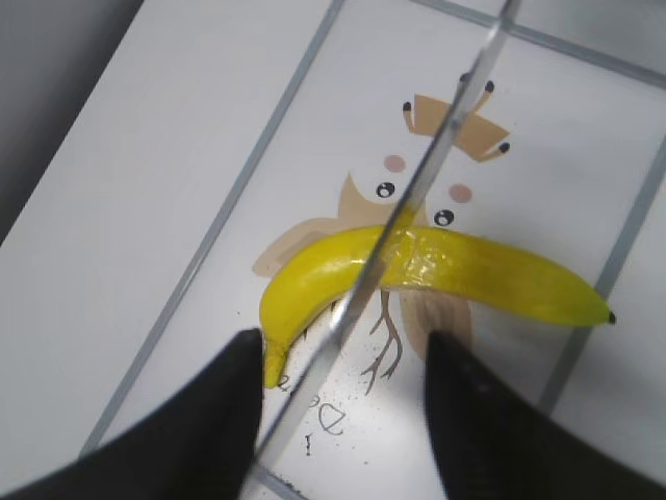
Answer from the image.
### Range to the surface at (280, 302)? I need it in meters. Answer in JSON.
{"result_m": 0.282}

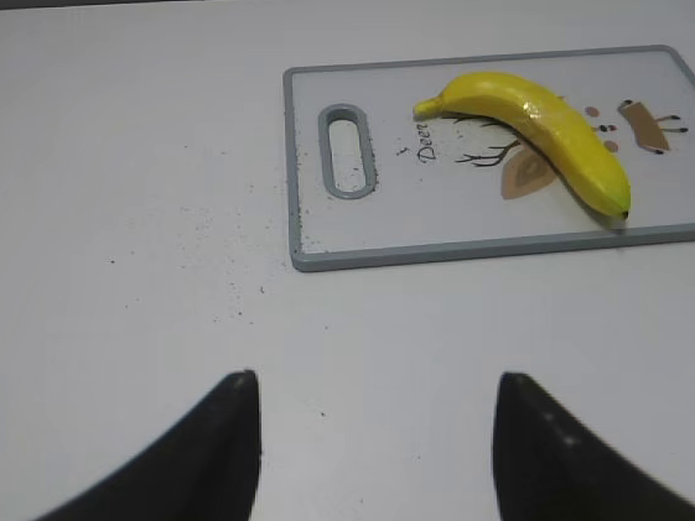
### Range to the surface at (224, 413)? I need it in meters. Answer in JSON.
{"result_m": 0.099}

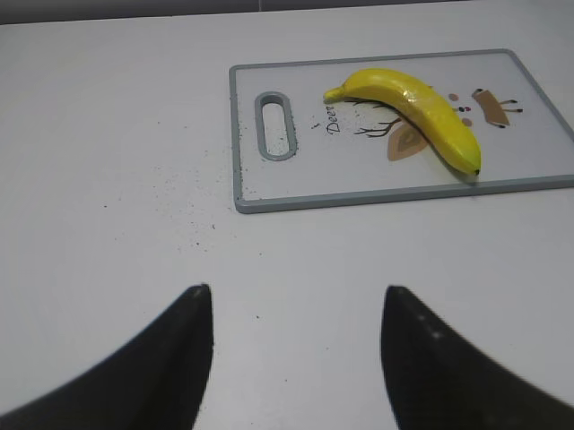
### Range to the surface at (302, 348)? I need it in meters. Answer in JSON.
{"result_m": 0.340}

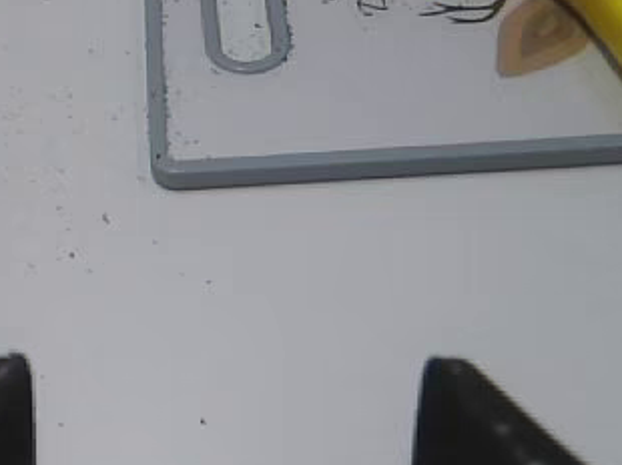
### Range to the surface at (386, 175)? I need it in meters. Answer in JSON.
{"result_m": 0.433}

